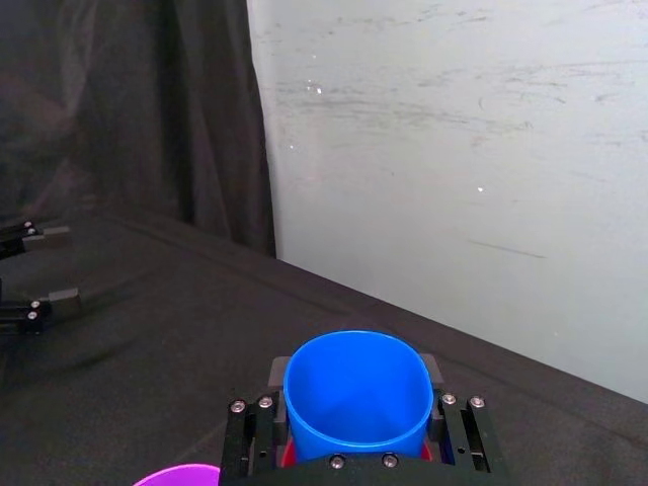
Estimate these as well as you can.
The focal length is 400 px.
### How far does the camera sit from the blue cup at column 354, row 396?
18.6 centimeters.

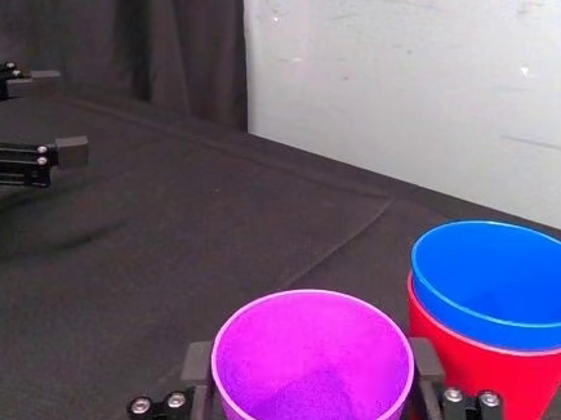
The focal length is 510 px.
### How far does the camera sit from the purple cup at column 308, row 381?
19.5 centimeters.

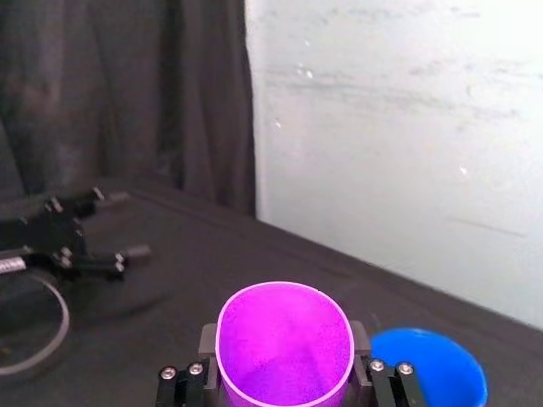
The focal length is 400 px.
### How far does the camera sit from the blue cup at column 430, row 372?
25.3 centimeters.

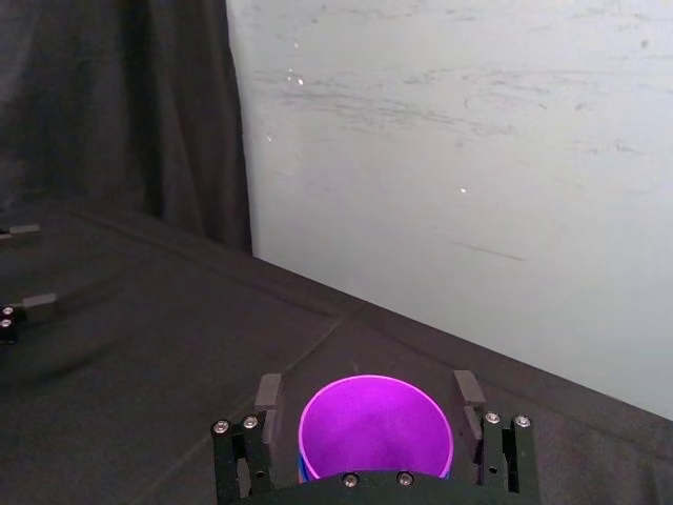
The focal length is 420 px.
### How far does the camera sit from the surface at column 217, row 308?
42.7 centimeters.

